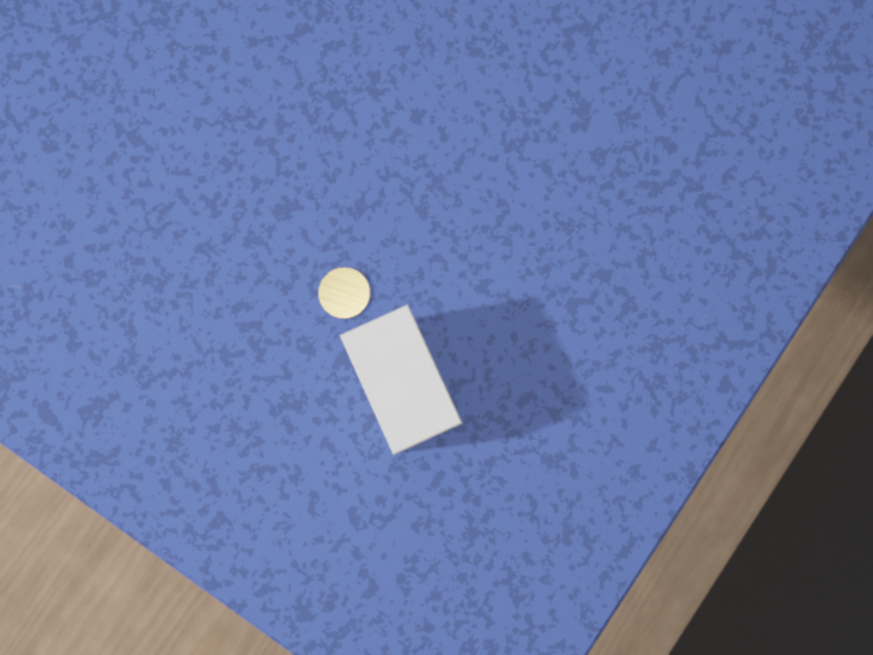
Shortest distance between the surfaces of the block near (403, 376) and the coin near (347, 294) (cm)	1.2 cm
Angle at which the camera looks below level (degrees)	83°
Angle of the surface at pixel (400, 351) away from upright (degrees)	90°
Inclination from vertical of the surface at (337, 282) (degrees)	90°
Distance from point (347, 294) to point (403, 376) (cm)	7.1 cm
